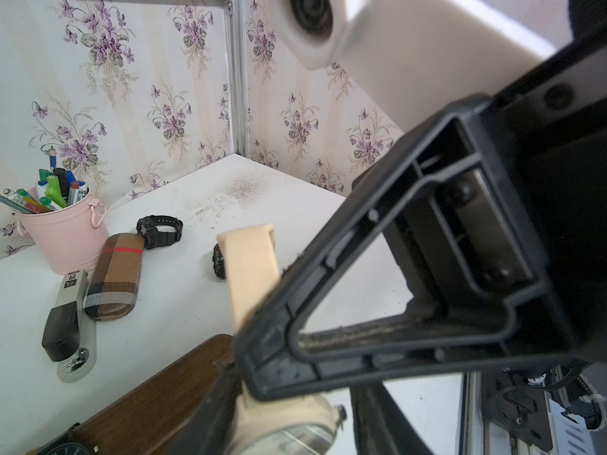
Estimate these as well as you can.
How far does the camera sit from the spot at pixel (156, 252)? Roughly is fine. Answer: 0.47 m.
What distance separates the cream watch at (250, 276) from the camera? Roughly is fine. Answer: 0.07 m.
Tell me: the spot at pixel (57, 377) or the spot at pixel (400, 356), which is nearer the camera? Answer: The spot at pixel (400, 356).
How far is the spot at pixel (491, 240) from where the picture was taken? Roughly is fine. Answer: 0.07 m.
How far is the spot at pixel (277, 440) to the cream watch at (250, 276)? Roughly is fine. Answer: 0.04 m.
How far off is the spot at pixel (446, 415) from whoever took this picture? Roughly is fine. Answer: 0.32 m.
